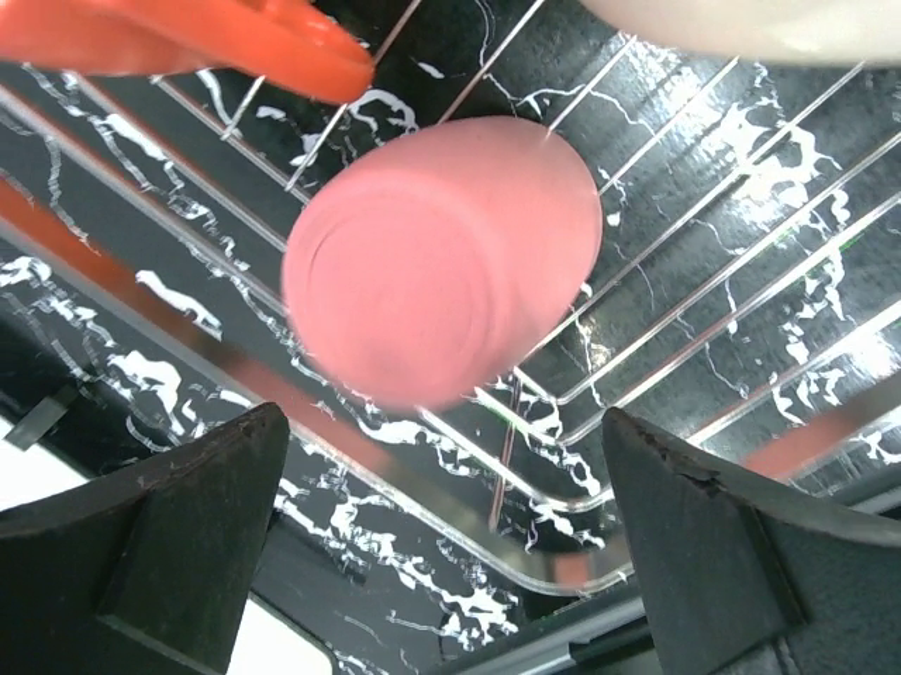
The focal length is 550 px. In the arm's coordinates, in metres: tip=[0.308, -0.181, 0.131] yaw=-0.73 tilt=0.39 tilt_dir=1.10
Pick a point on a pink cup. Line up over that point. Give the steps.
Pink cup: pixel (442, 260)
Spot straight below the gripper: (475, 267)
Error right in the image ~ 0.001 m
Error up in the image ~ 0.051 m
Image right, in the arm's axes = (cos(yaw), sin(yaw)) = (cos(-0.73), sin(-0.73)) = (0.745, -0.667)
Image up, in the arm's axes = (-sin(yaw), cos(yaw)) = (0.667, 0.745)
Move = error right * image right + error up * image up = 0.001 * (0.745, -0.667) + 0.051 * (0.667, 0.745) = (0.035, 0.037) m
Target = tip + move = (0.308, -0.181) + (0.035, 0.037) = (0.343, -0.144) m
Distance to move = sqrt(0.035**2 + 0.037**2) = 0.051 m
Lined up to begin with (within 0.02 m)? 0.051 >= 0.02, so no
